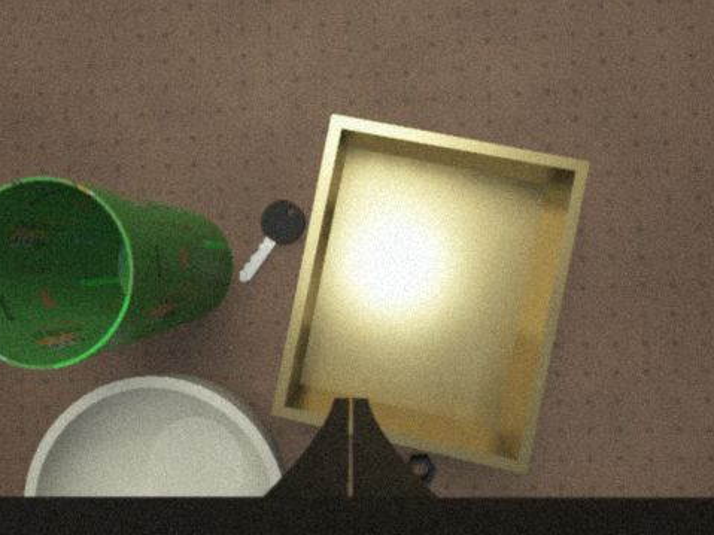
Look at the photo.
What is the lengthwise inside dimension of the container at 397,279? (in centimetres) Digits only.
12.0
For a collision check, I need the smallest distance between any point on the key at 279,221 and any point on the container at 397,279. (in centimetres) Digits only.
0.9
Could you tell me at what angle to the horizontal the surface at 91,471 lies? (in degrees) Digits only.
52
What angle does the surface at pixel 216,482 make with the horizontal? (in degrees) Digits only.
0
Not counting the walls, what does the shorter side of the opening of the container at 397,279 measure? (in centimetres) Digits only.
9.8
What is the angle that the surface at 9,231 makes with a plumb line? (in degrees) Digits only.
0
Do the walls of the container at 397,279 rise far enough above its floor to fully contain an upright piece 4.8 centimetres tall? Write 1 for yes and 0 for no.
0
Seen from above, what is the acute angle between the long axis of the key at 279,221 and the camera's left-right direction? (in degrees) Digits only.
54
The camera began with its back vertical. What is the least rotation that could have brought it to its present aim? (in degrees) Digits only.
86
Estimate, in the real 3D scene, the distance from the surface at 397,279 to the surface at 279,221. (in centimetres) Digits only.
6.6
